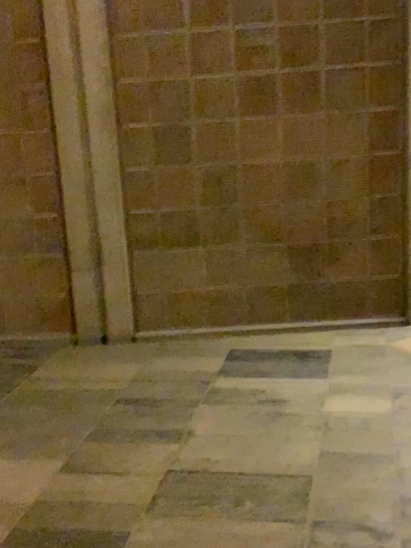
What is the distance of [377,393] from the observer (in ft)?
12.7

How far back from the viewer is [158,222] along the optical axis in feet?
15.5

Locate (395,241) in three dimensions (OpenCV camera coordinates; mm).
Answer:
(1148, -197, 4746)

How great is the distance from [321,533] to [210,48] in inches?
112

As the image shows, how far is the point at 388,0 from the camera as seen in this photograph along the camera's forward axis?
443 cm

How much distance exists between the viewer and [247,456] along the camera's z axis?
3.31 metres

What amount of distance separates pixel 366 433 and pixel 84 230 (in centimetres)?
215

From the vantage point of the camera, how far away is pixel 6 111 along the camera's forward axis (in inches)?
182

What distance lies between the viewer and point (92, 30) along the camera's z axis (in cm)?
444

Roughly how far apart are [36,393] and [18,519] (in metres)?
1.29

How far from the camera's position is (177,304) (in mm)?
4857

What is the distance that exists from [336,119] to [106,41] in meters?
1.40

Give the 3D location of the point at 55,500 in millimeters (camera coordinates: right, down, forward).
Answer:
(-577, 869, 3024)

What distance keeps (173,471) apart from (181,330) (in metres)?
1.77

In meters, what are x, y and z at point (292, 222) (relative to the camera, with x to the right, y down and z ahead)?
(0.52, -0.31, 4.72)

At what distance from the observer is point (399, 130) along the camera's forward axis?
4593 millimetres

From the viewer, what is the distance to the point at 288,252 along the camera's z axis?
15.6 ft
